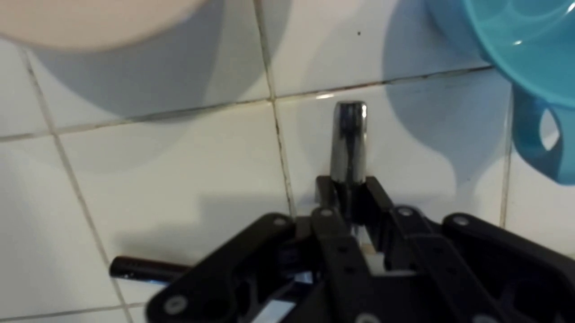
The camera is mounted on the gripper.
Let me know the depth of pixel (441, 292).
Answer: 7.9 cm.
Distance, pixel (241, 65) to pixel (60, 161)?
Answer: 10.7 cm.
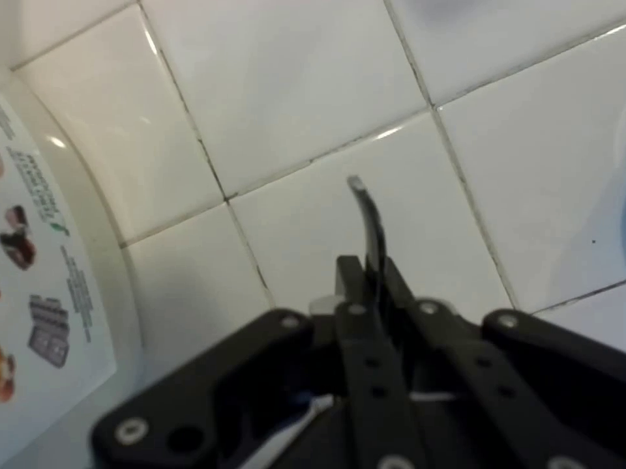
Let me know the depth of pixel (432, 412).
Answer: 9.3 cm.
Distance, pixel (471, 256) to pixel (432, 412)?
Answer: 15.7 cm.
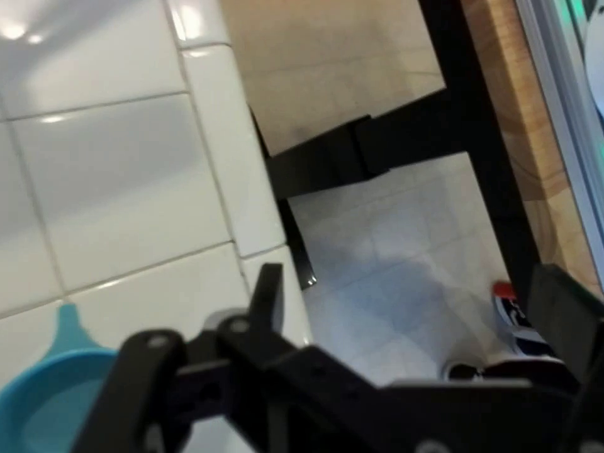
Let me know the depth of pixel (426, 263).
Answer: 160.1 cm.
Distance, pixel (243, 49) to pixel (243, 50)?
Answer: 0.2 cm.
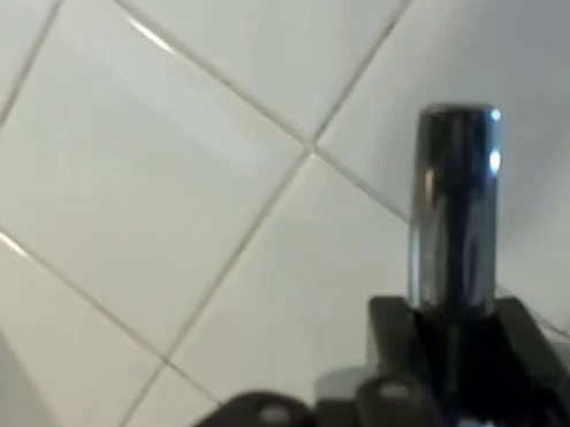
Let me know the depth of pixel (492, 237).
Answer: 16.7 cm.
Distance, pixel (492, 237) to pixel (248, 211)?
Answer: 16.4 cm.
